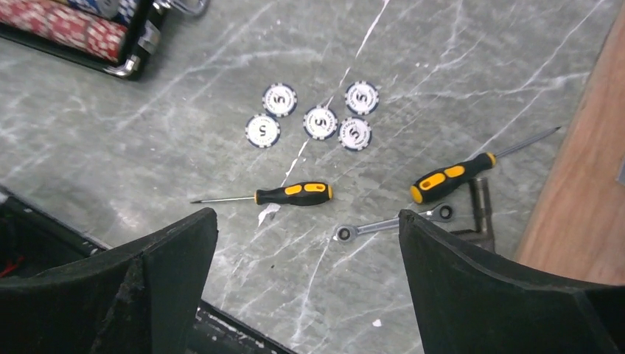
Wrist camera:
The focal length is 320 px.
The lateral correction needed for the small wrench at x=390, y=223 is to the right.
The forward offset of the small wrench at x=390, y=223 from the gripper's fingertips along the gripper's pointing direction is 11.4 centimeters.
